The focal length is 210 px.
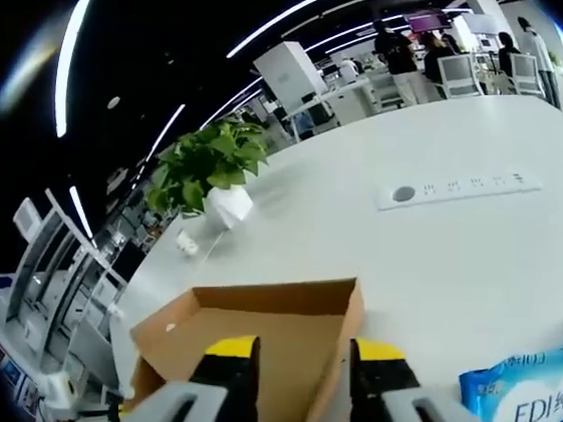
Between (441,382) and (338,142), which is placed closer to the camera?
(441,382)

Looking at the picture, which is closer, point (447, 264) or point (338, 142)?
point (447, 264)

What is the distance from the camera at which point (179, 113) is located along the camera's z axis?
455.9cm

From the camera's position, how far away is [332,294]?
20.1cm

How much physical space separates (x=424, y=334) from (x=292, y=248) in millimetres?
273

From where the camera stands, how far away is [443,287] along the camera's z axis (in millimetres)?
170

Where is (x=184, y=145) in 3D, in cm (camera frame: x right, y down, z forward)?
(-23.8, -16.4, 46.2)

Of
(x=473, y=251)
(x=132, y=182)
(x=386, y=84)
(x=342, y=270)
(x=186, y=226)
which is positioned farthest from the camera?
(x=132, y=182)

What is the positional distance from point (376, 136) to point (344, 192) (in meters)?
0.299

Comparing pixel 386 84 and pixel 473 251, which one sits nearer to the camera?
pixel 473 251

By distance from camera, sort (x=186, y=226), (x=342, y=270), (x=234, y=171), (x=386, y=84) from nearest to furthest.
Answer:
1. (x=342, y=270)
2. (x=234, y=171)
3. (x=186, y=226)
4. (x=386, y=84)

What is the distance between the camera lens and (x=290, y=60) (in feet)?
13.566

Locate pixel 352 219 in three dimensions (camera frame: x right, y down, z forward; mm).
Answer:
(123, 13, 353)

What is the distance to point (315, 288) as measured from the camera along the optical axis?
0.684ft

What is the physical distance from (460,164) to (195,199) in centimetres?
55.8

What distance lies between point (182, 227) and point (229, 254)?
2.629 ft

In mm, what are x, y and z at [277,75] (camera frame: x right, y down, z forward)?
(-194, -3386, 4484)

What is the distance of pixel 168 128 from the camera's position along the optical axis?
15.614 ft

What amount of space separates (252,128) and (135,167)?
6.211m

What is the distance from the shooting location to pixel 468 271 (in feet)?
0.525

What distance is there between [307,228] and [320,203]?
7.4 cm

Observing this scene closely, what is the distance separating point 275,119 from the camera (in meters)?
5.459

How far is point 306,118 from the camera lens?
3.972m
